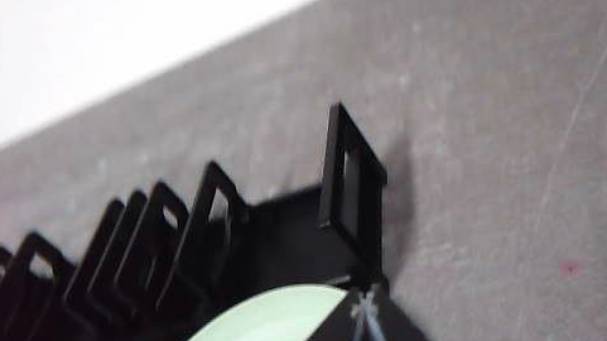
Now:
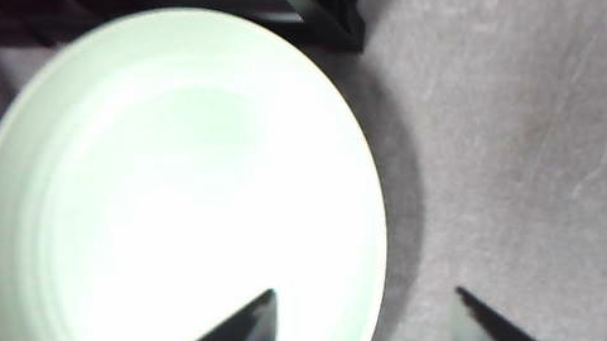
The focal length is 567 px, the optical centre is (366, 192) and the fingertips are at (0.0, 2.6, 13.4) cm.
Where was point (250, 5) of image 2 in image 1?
[317, 280]
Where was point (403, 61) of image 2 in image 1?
[416, 294]
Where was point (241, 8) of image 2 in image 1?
[312, 281]
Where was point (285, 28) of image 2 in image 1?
[340, 284]
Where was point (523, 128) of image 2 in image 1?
[501, 311]
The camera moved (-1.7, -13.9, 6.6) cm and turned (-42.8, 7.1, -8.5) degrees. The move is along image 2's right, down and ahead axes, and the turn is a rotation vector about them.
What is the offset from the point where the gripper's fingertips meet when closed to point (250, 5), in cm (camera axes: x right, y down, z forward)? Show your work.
Same point in image 1: (317, 280)
Lens distortion: small
With the camera's turn undone = (317, 280) rotated by (42.8, -7.1, 8.5) degrees = (247, -210)
Shift in y = -210 − 5 = -215 px
Pixels from centre = -210 − 192 = -402 px
Depth = (focal length × move down − pixels from centre × move ahead) ÷ shift = (567 × (-13.9) − (-402) × 6.6) ÷ (-215) = (-7881.3 − (-2653.2)) ÷ (-215) = -5228.1 ÷ (-215) = 24.3 cm
Right of the camera = (x − centre x) × depth ÷ focal length = (250 − 366) × 24.3 ÷ 567 = -5.0 cm
Down from the camera = (y − centre y) × depth ÷ focal length = (5 − 192) × 24.3 ÷ 567 = -8.0 cm
Offset = (right, down, depth) − fingertips = (-5.0, -8.0, 24.3) − (0.0, 2.6, 13.4) = (-5.0, -10.6, 10.9) cm
Between the fingers? no
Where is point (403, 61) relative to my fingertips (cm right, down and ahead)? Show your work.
Same point in image 1: (416, 294)
Lens distortion: small
With the camera's turn undone = (416, 294) rotated by (42.8, -7.1, 8.5) degrees = (363, -167)
Shift in y = -167 − 61 = -228 px
Pixels from centre = -167 − 192 = -359 px
Depth = (focal length × move down − pixels from centre × move ahead) ÷ shift = (567 × (-13.9) − (-359) × 6.6) ÷ (-228) = (-7881.3 − (-2369.4)) ÷ (-228) = -5511.9 ÷ (-228) = 24.2 cm
Right of the camera = (x − centre x) × depth ÷ focal length = (403 − 366) × 24.2 ÷ 567 = 1.6 cm
Down from the camera = (y − centre y) × depth ÷ focal length = (61 − 192) × 24.2 ÷ 567 = -5.6 cm
Offset = (right, down, depth) − fingertips = (1.6, -5.6, 24.2) − (0.0, 2.6, 13.4) = (1.6, -8.2, 10.8) cm
Between the fingers? no
